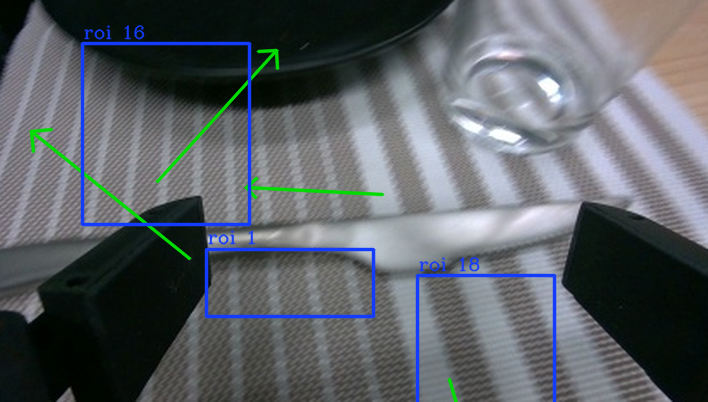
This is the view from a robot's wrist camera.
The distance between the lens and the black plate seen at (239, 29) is 17cm.
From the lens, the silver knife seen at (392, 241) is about 13cm away.
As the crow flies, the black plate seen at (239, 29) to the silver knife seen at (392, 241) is 13cm.
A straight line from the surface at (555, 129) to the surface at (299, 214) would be 11cm long.
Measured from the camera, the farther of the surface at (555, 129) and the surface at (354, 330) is the surface at (555, 129).
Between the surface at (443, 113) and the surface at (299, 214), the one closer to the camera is the surface at (299, 214).
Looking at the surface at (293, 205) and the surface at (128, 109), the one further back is the surface at (128, 109).
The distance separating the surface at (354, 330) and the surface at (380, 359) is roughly 1cm.
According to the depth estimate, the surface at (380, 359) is 11cm from the camera.
